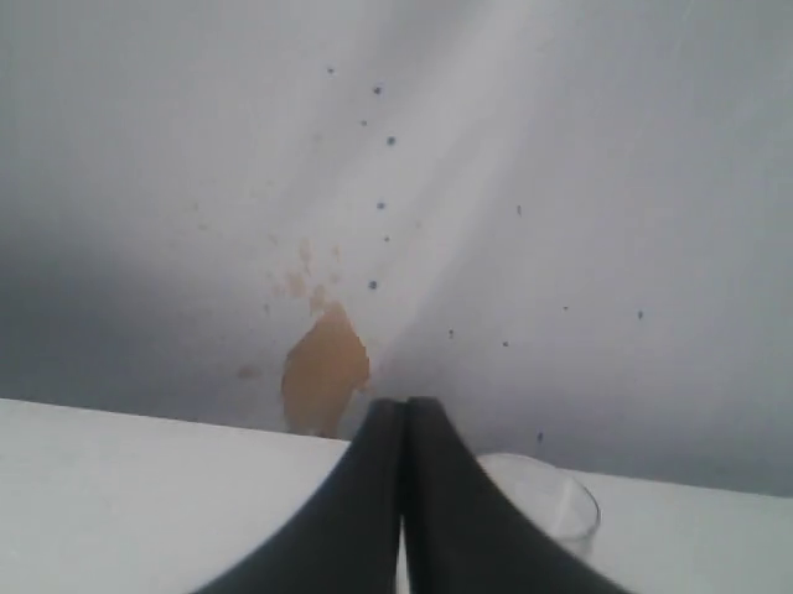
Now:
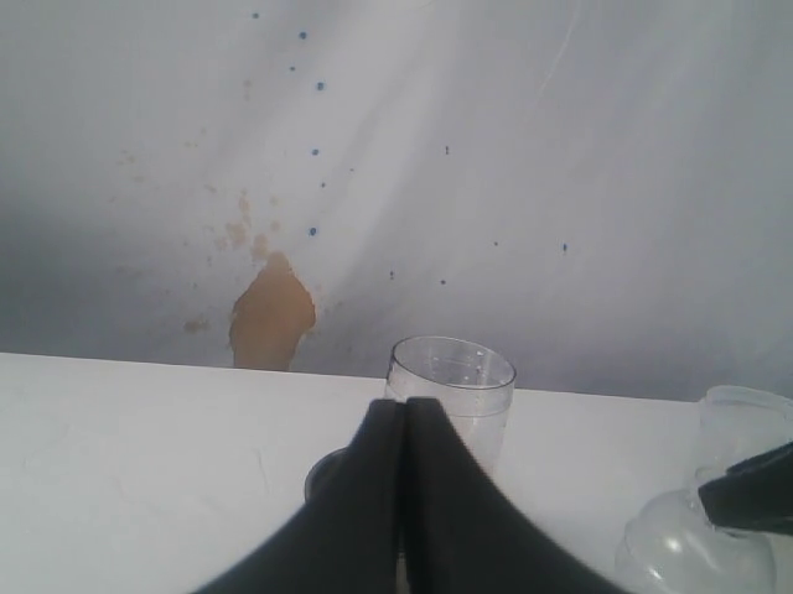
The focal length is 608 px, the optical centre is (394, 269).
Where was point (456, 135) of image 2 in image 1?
[529, 195]
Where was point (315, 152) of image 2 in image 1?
[380, 206]
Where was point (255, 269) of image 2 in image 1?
[312, 319]
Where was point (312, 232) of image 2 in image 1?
[373, 285]
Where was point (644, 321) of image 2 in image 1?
[721, 400]
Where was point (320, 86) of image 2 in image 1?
[391, 140]
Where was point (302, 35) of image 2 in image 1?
[377, 90]
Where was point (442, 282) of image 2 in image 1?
[505, 344]
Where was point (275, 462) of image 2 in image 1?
hidden
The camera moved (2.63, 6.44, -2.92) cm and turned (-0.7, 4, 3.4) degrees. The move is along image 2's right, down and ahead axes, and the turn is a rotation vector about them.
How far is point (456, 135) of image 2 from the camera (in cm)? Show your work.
In image 1: (529, 195)
Lens distortion: small
Without the rotation = (529, 195) rotated by (0.7, -4, -3.4) degrees = (481, 182)
Disparity in y = 182 - 135 = 47 px
Pixels from centre = 182 - 269 = -87 px
Depth = (focal length * move down - pixels from centre * move ahead) / disparity = (608 * 6.44 - (-87) * (-2.92)) / 47 = (3915.52 - 254.04) / 47 = 3661.48 / 47 = 77.9 cm
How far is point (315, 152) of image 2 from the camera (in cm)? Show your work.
In image 1: (380, 206)
Lens distortion: small
Without the rotation = (380, 206) rotated by (0.7, -4, -3.4) degrees = (333, 200)
Disparity in y = 200 - 152 = 48 px
Pixels from centre = 200 - 269 = -69 px
Depth = (focal length * move down - pixels from centre * move ahead) / disparity = (608 * 6.44 - (-69) * (-2.92)) / 48 = (3915.52 - 201.48) / 48 = 3714.04 / 48 = 77.4 cm
